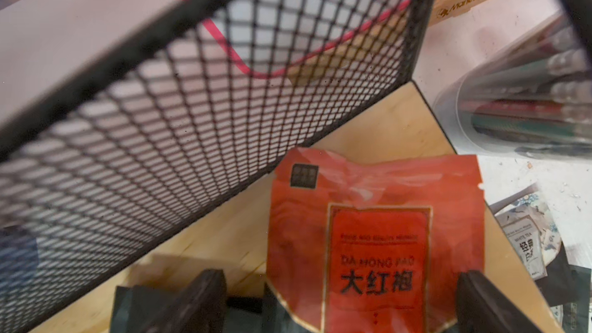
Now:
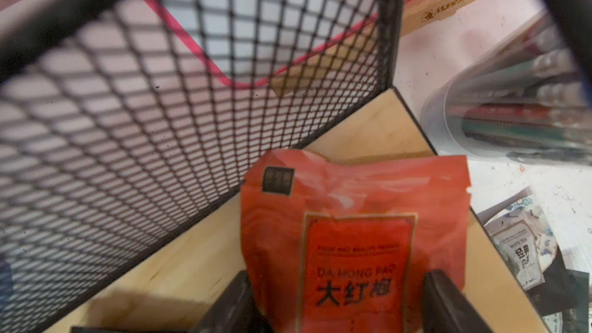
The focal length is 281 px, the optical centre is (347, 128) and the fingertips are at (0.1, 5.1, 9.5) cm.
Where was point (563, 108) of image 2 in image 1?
[575, 105]
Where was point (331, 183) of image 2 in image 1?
[352, 179]
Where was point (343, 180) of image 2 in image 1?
[363, 176]
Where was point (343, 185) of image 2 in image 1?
[363, 180]
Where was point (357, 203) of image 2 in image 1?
[376, 196]
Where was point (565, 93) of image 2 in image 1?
[577, 90]
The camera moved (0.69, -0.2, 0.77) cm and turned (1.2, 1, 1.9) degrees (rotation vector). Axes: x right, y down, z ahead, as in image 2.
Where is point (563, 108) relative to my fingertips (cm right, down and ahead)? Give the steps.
Same point in image 1: (575, 105)
Lens distortion: small
Without the rotation = (575, 105) rotated by (-1.2, -1, -1.9) degrees = (566, 104)
Shift in y = 104 − 108 = -4 px, too small to triangulate
Depth by eye ≈ 9.1 cm
Right of the camera = (x − centre x) × depth / focal length = (563 − 347) × 9.1 / 281 = 7.0 cm
Down from the camera = (y − centre y) × depth / focal length = (108 − 128) × 9.1 / 281 = -0.6 cm
From the fingertips = (right, down, depth) − fingertips = (7.0, -0.6, 9.1) − (0.1, 5.1, 9.5) = (6.9, -5.7, -0.4) cm
If I closed now, would that point be between the fingertips? no
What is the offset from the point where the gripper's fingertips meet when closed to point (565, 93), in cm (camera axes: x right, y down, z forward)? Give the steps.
Same point in image 1: (577, 90)
Lens distortion: small
Without the rotation = (577, 90) rotated by (-1.2, -1, -1.9) degrees = (567, 89)
Shift in y = 89 − 93 = -4 px, too small to triangulate
Depth by eye ≈ 8.8 cm
Right of the camera = (x − centre x) × depth / focal length = (565 − 347) × 8.8 / 281 = 6.8 cm
Down from the camera = (y − centre y) × depth / focal length = (93 − 128) × 8.8 / 281 = -1.1 cm
From the fingertips = (right, down, depth) − fingertips = (6.8, -1.1, 8.8) − (0.1, 5.1, 9.5) = (6.7, -6.2, -0.7) cm
If I closed now, would that point be between the fingertips? no
